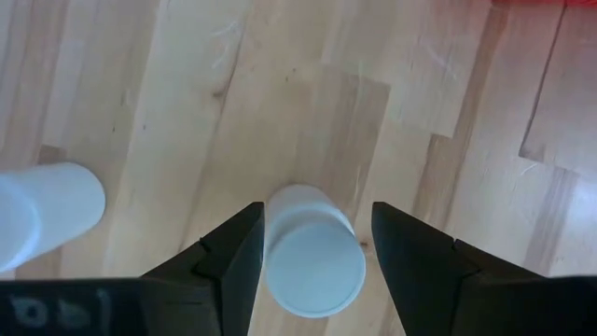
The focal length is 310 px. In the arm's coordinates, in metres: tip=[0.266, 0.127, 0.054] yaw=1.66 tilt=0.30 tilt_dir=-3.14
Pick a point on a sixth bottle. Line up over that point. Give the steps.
Sixth bottle: at (312, 261)
Where the gripper would land: (327, 219)
Gap right in the image ≈ -0.006 m
Gap up in the image ≈ -0.011 m
Image right, in the arm's axes = (cos(yaw), sin(yaw)) = (cos(1.66), sin(1.66)) = (-0.089, 0.996)
Image up, in the arm's axes = (-sin(yaw), cos(yaw)) = (-0.996, -0.089)
Move = gap right × image right + gap up × image up = -0.006 × (-0.089, 0.996) + (-0.011) × (-0.996, -0.089) = (0.011, -0.005) m
New position = tip + move = (0.266, 0.127) + (0.011, -0.005) = (0.277, 0.122) m
Length of the move = √(0.011² + (-0.005)²) = 0.012 m
Lined up already (within 0.02 m)? 0.012 < 0.02, so yes
